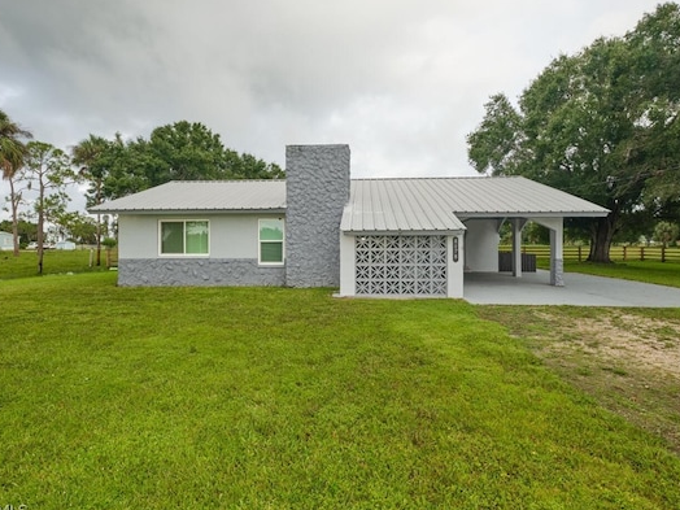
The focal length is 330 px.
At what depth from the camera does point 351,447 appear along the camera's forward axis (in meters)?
2.76

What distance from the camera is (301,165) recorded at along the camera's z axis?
11387 mm

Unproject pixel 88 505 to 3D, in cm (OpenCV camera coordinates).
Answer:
(-163, 163, 228)

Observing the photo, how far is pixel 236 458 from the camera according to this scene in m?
2.67

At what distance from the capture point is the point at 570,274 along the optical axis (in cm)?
1548

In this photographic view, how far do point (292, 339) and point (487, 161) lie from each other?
76.4ft

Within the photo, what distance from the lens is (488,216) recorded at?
36.0 ft

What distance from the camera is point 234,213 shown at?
1175 centimetres

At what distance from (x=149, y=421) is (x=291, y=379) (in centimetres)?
147

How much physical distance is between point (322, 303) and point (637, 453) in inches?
266

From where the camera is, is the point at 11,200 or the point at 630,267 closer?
the point at 630,267

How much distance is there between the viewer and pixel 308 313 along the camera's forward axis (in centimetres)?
760

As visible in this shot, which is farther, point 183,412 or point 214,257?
point 214,257

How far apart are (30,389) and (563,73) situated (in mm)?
27334

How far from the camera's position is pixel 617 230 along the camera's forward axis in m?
21.7

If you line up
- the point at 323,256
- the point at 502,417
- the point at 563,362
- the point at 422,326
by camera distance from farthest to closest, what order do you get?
the point at 323,256, the point at 422,326, the point at 563,362, the point at 502,417

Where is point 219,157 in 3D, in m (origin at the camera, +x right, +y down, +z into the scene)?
(-10.86, -8.91, 30.71)

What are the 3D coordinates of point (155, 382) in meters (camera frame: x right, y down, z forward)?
(-2.19, 1.51, 4.09)

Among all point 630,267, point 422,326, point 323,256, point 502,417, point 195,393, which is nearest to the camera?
point 502,417

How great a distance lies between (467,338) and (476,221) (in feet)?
43.2

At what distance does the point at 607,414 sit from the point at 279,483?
10.4ft

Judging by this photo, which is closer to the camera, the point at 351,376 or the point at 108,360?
the point at 351,376

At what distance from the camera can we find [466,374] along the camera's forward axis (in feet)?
13.7
